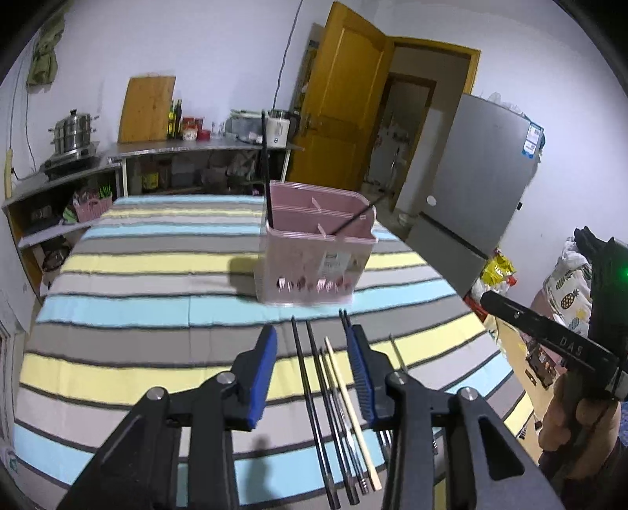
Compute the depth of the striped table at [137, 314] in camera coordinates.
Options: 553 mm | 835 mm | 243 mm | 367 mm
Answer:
243 mm
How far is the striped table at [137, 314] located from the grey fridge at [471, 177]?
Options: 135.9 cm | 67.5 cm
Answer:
135.9 cm
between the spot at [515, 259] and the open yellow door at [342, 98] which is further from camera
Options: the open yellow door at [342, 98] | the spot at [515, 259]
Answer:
the open yellow door at [342, 98]
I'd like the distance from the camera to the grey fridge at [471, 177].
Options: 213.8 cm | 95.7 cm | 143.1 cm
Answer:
95.7 cm
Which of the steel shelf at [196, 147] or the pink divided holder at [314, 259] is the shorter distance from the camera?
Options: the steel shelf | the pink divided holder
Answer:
the pink divided holder
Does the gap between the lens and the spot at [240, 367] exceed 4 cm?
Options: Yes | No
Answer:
Yes
